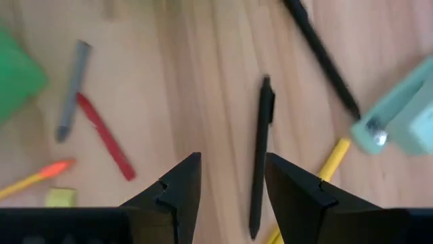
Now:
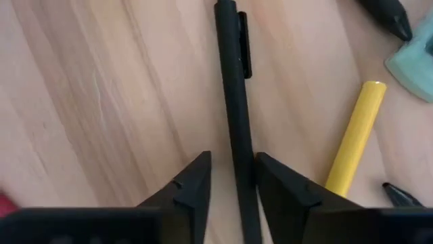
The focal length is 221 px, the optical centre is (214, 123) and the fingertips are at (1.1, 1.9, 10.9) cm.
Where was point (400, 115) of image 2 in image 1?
[354, 160]
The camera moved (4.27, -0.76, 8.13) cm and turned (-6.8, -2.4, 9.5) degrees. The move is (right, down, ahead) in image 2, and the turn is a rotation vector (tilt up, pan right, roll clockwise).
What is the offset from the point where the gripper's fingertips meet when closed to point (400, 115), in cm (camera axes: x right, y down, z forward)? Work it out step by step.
Same point in image 1: (354, 160)
Lens distortion: small
With the camera's turn undone = (354, 160) rotated by (6.8, 2.4, -9.5) degrees = (368, 109)
Parallax in x = 368 - 400 = -32 px
Pixels from centre = 368 - 214 = 154 px
Depth = (focal length * move right - pixels from centre * move ahead) / parallax = (221 * 4.27 - 154 * 8.13) / (-32) = (943.67 - 1252.02) / (-32) = -308.35 / (-32) = 9.6 cm
Right of the camera: about 8.2 cm
Down from the camera: about -0.4 cm
From the fingertips = (right, down, depth) - fingertips = (8.2, -0.4, 9.6) - (1.1, 1.9, 10.9) = (7.1, -2.3, -1.3) cm
Between the fingers? no
